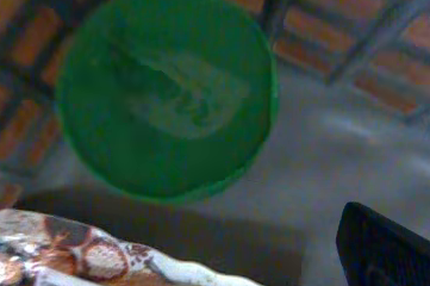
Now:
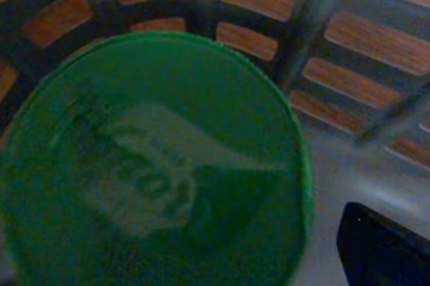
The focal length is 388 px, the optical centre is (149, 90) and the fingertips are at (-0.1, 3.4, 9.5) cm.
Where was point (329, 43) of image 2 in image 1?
out of view
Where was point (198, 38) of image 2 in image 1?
out of view
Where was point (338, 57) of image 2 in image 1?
[310, 9]
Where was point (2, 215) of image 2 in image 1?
[65, 113]
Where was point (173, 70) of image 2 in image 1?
[184, 12]
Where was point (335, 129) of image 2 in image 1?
[311, 73]
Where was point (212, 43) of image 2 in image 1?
out of view
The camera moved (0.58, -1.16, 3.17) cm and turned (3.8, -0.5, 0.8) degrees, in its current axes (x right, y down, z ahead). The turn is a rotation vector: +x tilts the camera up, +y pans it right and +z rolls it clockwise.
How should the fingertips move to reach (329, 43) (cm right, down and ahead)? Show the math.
Match in image 1: out of view, so can't triangulate
Depth ≈ 10.1 cm
Right of the camera = (x - centre x) · depth / focal length = (329 - 149) · 10.1 / 388 = 4.7 cm
Down from the camera = (y - centre y) · depth / focal length = (43 - 90) · 10.1 / 388 = -1.2 cm
From the fingertips = (right, down, depth) - fingertips = (4.7, -1.2, 10.1) - (-0.1, 3.4, 9.5) = (4.8, -4.6, 0.6) cm
Between the fingers? no
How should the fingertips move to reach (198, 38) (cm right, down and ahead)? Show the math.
Match in image 1: out of view, so can't triangulate
Depth ≈ 8.5 cm
Right of the camera = (x - centre x) · depth / focal length = (198 - 149) · 8.5 / 388 = 1.1 cm
Down from the camera = (y - centre y) · depth / focal length = (38 - 90) · 8.5 / 388 = -1.1 cm
From the fingertips = (right, down, depth) - fingertips = (1.1, -1.1, 8.5) - (-0.1, 3.4, 9.5) = (1.2, -4.5, -1.0) cm
Between the fingers? no
